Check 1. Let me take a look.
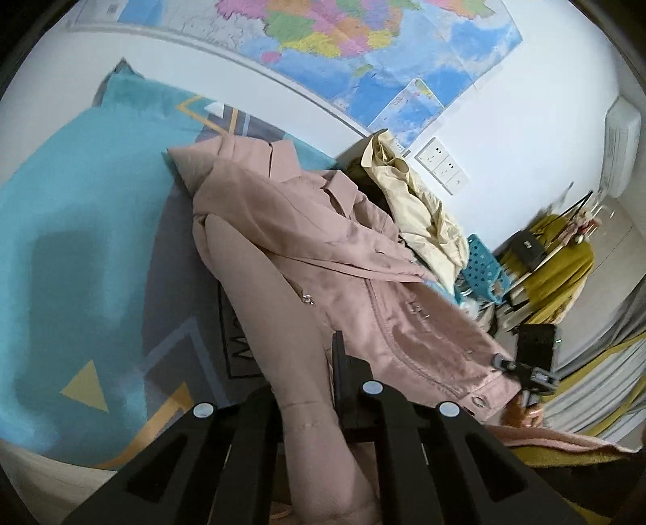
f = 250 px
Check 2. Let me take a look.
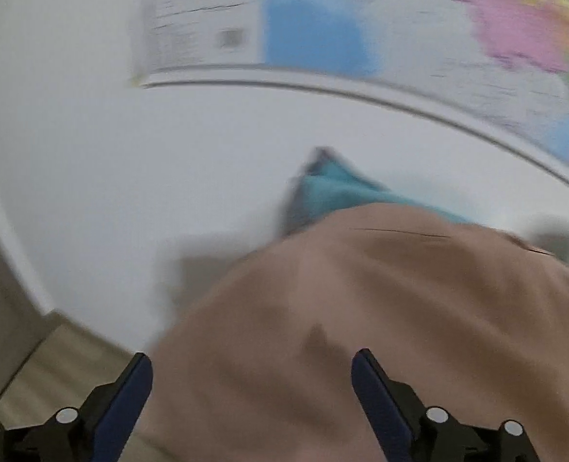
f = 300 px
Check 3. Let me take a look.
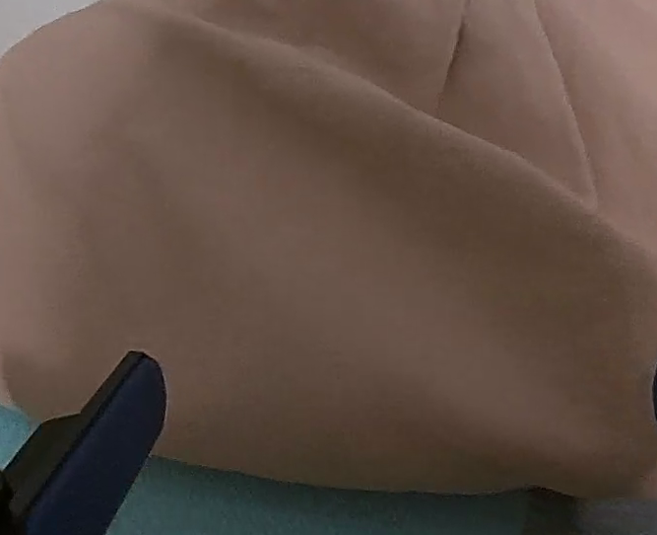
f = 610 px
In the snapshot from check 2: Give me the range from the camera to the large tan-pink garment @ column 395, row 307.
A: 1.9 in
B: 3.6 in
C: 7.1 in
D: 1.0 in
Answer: C: 7.1 in
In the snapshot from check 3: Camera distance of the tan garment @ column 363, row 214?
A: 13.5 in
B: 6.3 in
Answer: B: 6.3 in
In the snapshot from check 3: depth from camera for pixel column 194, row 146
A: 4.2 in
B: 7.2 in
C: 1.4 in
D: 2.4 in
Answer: B: 7.2 in
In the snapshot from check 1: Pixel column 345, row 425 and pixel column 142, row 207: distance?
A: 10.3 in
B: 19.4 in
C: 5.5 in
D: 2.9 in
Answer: A: 10.3 in
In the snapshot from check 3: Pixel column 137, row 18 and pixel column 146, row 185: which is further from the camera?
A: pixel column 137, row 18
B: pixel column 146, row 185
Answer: A: pixel column 137, row 18
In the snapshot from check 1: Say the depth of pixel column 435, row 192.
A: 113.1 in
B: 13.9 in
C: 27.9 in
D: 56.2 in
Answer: C: 27.9 in
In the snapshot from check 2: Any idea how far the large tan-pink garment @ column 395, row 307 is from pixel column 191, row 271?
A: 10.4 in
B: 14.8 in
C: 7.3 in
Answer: B: 14.8 in
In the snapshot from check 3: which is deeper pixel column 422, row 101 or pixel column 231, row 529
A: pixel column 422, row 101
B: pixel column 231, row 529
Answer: A: pixel column 422, row 101
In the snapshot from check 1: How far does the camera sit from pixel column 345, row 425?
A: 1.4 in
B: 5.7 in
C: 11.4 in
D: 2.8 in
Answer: D: 2.8 in
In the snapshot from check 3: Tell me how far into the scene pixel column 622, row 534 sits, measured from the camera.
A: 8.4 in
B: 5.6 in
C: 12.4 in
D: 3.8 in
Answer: B: 5.6 in
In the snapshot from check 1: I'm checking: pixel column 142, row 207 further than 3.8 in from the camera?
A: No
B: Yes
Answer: B: Yes
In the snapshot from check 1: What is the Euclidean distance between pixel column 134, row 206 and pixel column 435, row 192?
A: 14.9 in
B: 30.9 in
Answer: B: 30.9 in
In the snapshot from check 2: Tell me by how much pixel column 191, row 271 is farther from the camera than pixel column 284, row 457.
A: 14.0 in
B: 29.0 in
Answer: A: 14.0 in
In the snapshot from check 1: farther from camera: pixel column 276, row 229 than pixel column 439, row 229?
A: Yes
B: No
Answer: B: No
